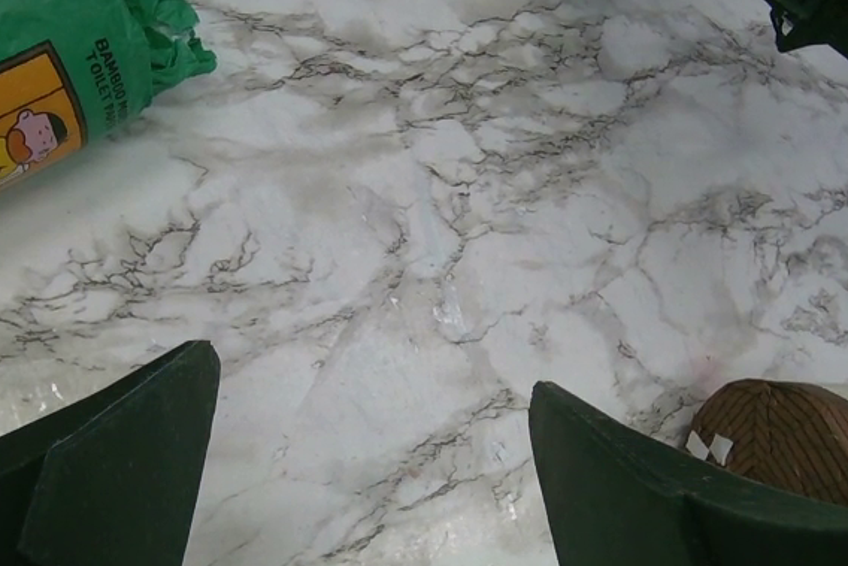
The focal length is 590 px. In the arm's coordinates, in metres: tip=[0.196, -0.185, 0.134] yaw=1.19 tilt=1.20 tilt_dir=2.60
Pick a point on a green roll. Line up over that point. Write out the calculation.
Green roll: at (36, 56)
Going straight down, the gripper lands at: (272, 441)
Offset right in the picture: about -0.095 m
Offset up in the picture: about 0.106 m
Picture right, in the arm's axes = (cos(yaw), sin(yaw)) = (cos(1.19), sin(1.19)) = (0.372, 0.928)
Picture up, in the arm's axes = (-sin(yaw), cos(yaw)) = (-0.928, 0.372)
Move = offset right * picture right + offset up * picture up = -0.095 * (0.372, 0.928) + 0.106 * (-0.928, 0.372) = (-0.134, -0.049) m
Goal = tip + move = (0.196, -0.185) + (-0.134, -0.049) = (0.062, -0.234) m
Distance to move = sqrt((-0.134)^2 + (-0.049)^2) = 0.143 m
Lined up already (within 0.02 m)? 0.143 >= 0.02, so no
